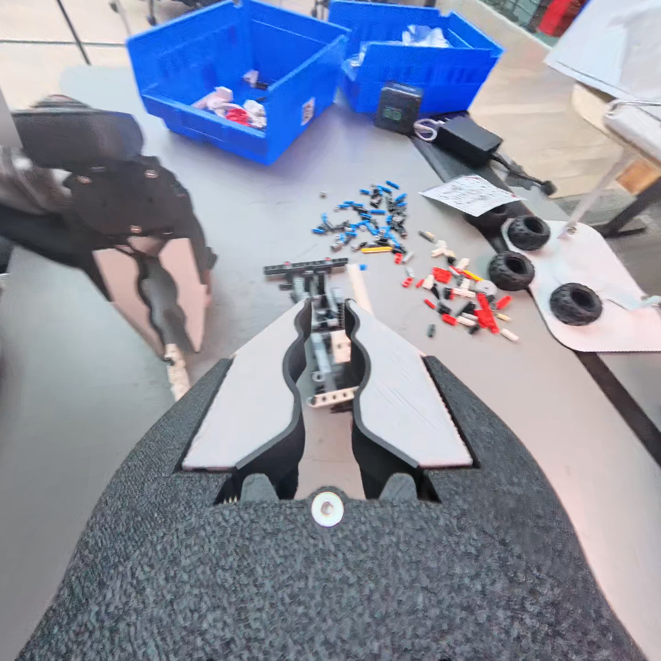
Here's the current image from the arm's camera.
Q: How far away does the spot at (449, 6) sit from the point where this was shot? In inches, please. Reply in plain English.
A: Along the camera's viewing axis, the spot at (449, 6) is 143.7 inches out.
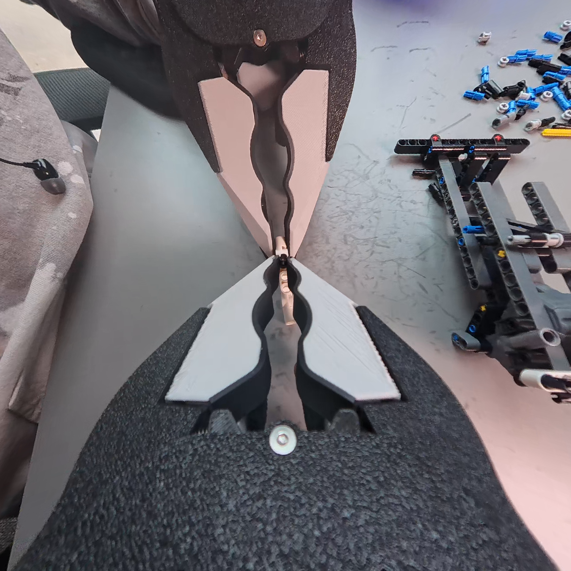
Q: How far away does the spot at (137, 301) sit from the point where this was shot? In inches, please. Reply in plain English.
A: Along the camera's viewing axis, the spot at (137, 301) is 6.8 inches out.
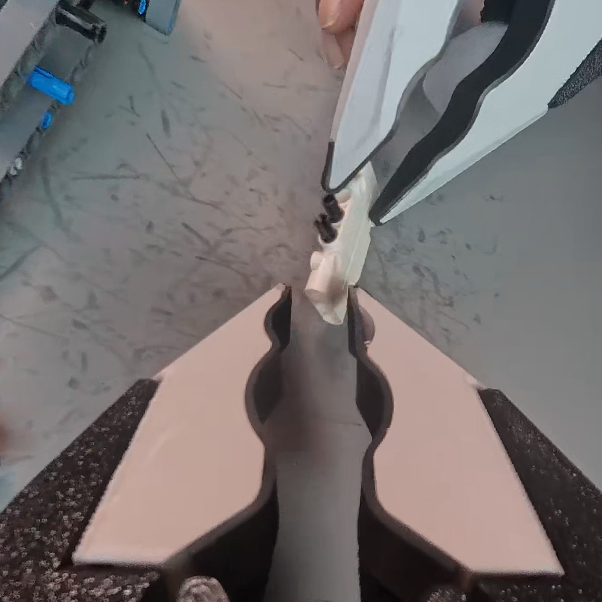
Q: How far away does the white Lego beam seen at (340, 252) sit from the point where this was shot? In inches, please. Reply in plain English.
A: Along the camera's viewing axis, the white Lego beam seen at (340, 252) is 6.1 inches out.
